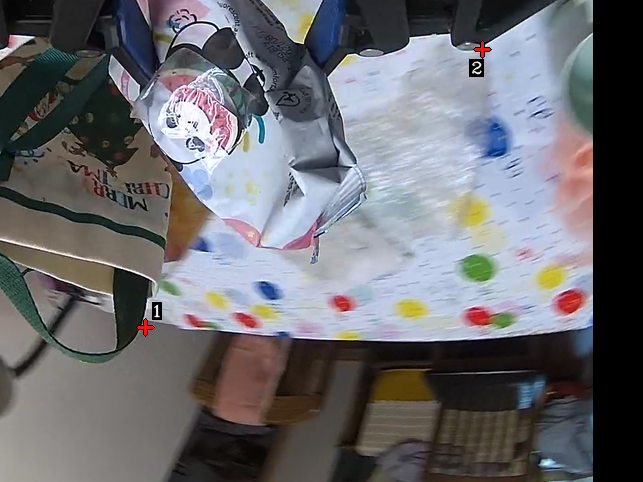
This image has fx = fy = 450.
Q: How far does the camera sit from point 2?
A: 28.1 centimetres.
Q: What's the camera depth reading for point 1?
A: 111.7 centimetres.
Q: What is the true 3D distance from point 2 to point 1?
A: 105.6 centimetres.
